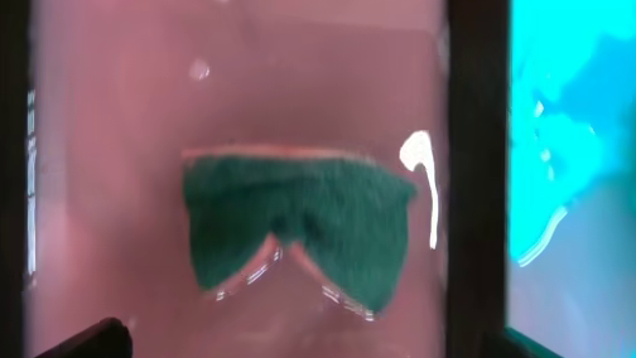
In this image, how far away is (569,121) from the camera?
17.3 cm

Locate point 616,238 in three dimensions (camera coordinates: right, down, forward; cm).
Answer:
(12.3, 2.5, 17.1)

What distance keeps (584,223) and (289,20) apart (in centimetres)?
14.7

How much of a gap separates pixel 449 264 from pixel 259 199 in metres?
0.080

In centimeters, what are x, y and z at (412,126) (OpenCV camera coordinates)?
(3.7, -2.1, 16.7)

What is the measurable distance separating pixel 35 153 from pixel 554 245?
0.215 meters

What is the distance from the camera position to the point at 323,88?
0.166m

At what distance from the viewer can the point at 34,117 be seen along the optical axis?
0.162 m

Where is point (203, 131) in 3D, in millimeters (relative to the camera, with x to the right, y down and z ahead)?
(-46, -19, 164)

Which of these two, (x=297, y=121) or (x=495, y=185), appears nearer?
(x=495, y=185)

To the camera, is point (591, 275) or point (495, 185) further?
point (591, 275)

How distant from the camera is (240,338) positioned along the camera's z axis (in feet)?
0.531

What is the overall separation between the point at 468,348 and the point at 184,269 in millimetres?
114

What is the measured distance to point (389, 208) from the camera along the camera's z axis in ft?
0.543

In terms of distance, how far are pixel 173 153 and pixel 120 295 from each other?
62mm

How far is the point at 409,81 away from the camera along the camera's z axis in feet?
0.550

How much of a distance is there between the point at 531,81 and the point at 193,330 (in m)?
0.172

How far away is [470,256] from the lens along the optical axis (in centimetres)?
15.3

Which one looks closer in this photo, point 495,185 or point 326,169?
point 495,185

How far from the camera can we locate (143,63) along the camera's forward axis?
164 mm

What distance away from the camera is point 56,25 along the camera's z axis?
163 mm
